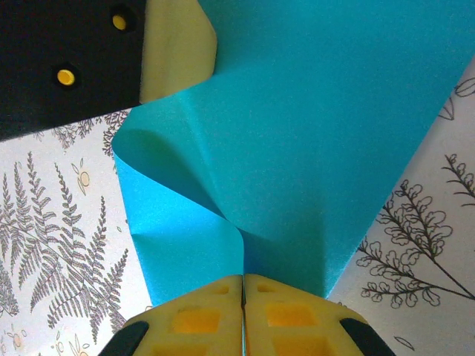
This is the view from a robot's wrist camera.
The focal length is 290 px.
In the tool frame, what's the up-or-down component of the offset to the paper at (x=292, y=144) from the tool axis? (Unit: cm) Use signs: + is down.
-4.4
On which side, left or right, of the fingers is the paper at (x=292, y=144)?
right
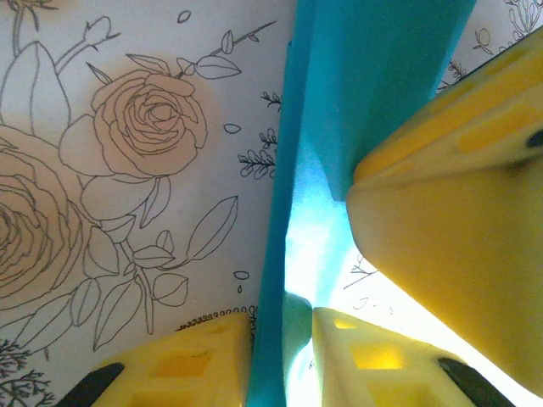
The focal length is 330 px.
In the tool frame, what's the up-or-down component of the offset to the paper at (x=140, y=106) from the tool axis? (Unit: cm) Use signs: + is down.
-5.8
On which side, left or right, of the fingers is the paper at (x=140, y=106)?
left
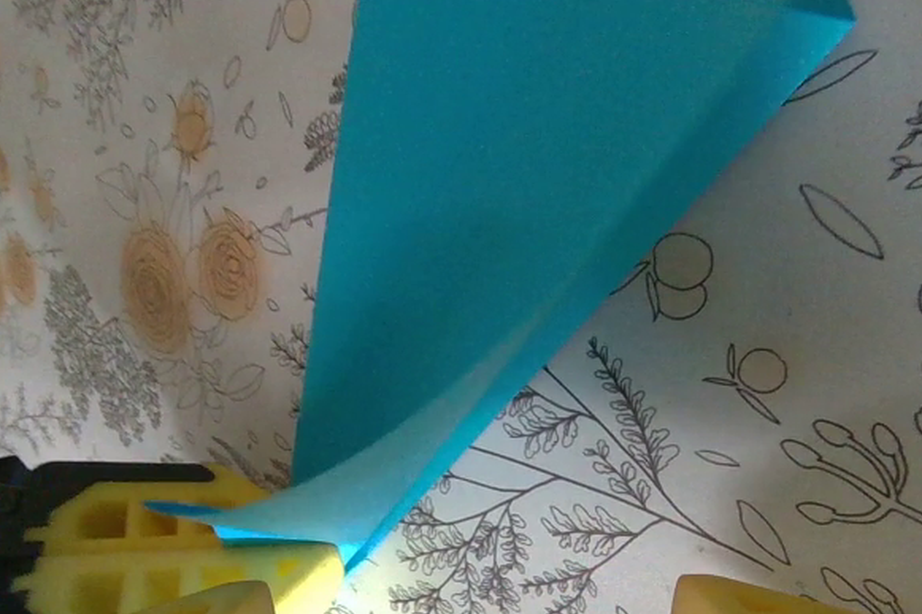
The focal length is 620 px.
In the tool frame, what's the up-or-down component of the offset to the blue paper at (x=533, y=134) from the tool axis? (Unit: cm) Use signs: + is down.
-6.4
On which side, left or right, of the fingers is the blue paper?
right
